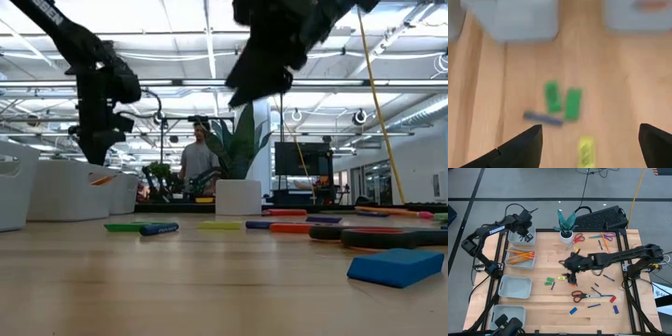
Robot, is the yellow eraser @ column 586, row 151 under 69 mm from your finger tips?
Options: No | Yes
Answer: No
how far is the blue pen @ column 542, row 117 off the gripper centerline, left or right?
Options: 51 mm to the left | 51 mm to the right
Answer: 51 mm to the left
100 mm forward along the gripper axis — would that still leave it short of the blue pen @ column 542, row 117?
Options: Yes | No
Answer: Yes
